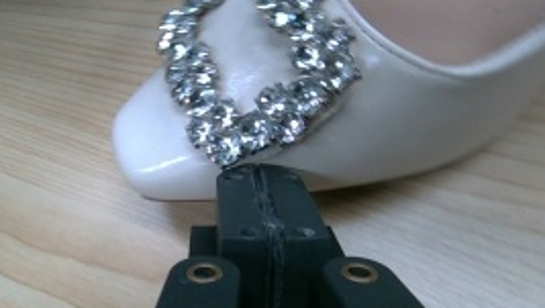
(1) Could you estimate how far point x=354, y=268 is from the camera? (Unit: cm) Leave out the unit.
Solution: 7.5
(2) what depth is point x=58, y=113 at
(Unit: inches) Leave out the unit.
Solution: 6.2
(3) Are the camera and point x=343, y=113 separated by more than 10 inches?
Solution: No
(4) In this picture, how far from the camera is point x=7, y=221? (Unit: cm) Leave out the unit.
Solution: 14.0
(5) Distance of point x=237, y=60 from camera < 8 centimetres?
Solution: No
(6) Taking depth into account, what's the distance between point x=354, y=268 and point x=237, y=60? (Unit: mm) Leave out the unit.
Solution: 57
